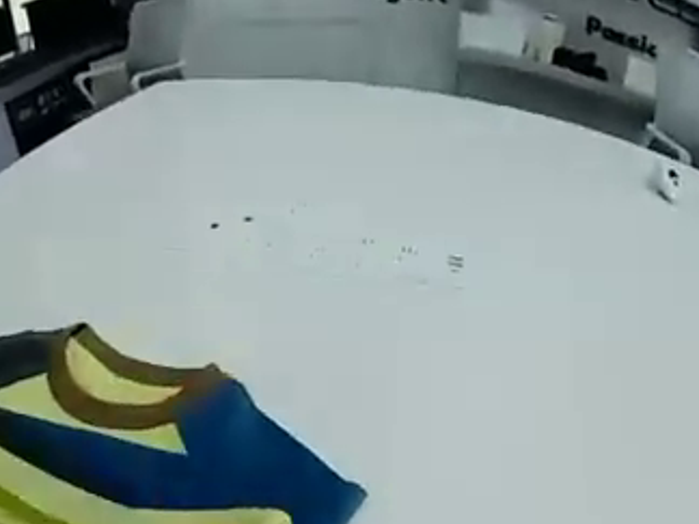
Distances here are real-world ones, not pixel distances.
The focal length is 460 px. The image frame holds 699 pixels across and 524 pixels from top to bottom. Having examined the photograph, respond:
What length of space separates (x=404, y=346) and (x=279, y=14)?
7.963 feet

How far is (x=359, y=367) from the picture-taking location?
295mm

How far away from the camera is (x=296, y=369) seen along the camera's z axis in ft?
0.953

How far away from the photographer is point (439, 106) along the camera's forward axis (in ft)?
2.596

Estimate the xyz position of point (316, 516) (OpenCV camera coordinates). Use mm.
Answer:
(-12, 127, 203)

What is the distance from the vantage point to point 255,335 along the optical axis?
1.029 ft

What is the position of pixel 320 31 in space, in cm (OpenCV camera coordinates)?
(-4.1, -53.4, 95.6)

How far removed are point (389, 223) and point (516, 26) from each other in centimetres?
167.6

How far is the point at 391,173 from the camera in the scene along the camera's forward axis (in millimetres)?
538

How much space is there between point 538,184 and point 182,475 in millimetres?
527

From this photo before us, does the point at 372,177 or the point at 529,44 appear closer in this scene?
the point at 372,177

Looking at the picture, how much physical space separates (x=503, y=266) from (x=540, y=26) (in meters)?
1.732

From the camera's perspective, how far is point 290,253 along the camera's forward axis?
15.61 inches

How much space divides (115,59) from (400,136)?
2048 mm

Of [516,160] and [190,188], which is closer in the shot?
[190,188]

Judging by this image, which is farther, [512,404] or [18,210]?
[18,210]

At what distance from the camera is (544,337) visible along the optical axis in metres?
0.329

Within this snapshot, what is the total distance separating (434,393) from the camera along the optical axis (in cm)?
28.2

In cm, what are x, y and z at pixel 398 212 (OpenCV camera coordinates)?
(5.1, -5.1, 46.5)

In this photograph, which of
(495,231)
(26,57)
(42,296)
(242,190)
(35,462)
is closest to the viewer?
(35,462)

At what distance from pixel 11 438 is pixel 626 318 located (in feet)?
1.620

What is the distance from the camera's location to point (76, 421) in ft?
0.766

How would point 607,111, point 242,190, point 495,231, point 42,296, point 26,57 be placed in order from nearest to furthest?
point 42,296
point 495,231
point 242,190
point 607,111
point 26,57
